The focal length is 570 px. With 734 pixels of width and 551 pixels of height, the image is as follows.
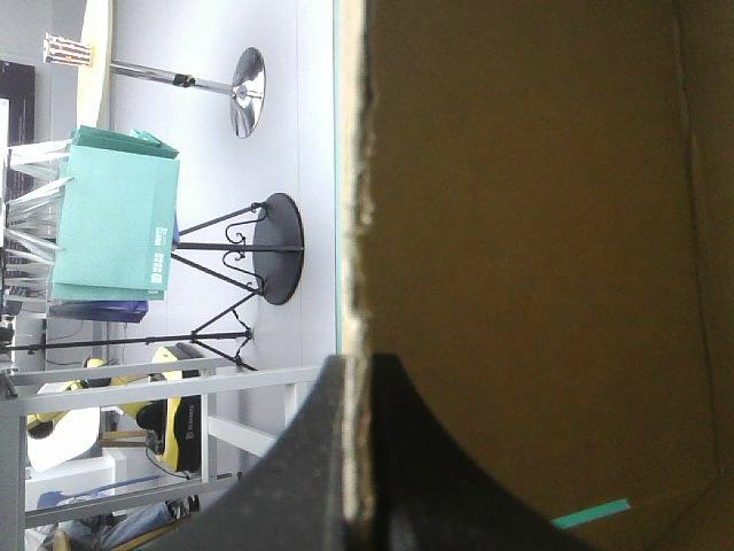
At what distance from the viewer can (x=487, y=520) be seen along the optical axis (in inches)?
2.50

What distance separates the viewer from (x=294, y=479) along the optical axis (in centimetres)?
7.3

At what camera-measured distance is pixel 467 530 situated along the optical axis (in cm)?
6.1

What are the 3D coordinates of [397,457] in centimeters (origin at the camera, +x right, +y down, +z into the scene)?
(0.5, 2.9, 7.9)

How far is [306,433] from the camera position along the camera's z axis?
0.279ft

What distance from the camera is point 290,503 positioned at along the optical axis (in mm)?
67

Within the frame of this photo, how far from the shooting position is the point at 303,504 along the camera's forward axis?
0.067 meters

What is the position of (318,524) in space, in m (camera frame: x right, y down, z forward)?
(-0.005, 0.030, 0.062)

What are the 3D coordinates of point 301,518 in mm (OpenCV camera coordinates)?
(-7, 30, 63)

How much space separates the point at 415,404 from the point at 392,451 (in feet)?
0.049

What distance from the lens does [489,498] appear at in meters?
0.069

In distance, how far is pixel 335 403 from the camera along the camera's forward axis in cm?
9.3

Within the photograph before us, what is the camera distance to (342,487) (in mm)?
72

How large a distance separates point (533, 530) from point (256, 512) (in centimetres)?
3.1
